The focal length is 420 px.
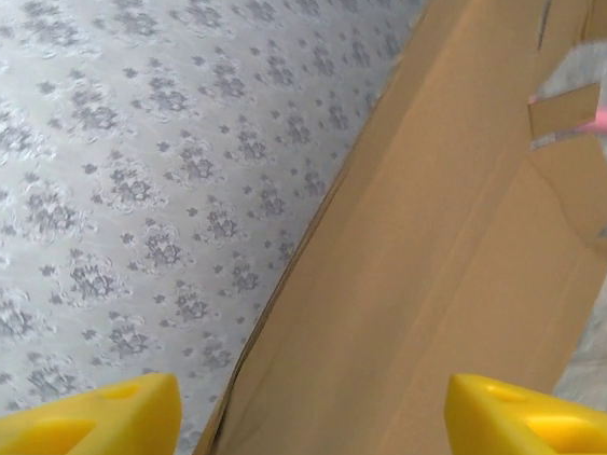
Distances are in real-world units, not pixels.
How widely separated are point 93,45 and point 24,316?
0.957 ft

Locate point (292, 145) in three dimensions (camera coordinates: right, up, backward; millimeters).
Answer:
(-16, 122, -633)

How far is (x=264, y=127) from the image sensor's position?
59.8cm

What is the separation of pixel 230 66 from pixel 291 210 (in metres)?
0.220

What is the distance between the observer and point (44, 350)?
0.448 m

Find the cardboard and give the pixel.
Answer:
(441,260)

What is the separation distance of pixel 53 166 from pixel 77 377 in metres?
0.236

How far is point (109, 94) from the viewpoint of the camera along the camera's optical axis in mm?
464

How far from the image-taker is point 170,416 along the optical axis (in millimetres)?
89

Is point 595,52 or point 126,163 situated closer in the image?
point 126,163

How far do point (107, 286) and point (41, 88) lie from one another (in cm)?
21.7

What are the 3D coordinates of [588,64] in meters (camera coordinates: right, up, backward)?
(0.359, 0.206, -0.532)

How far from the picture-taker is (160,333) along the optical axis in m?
0.531

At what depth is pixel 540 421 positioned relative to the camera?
0.068 meters

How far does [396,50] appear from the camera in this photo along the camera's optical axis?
758mm

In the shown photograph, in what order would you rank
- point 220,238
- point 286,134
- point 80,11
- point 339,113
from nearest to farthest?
point 80,11 → point 220,238 → point 286,134 → point 339,113

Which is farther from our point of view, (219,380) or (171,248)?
(219,380)

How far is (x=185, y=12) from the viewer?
0.508 meters
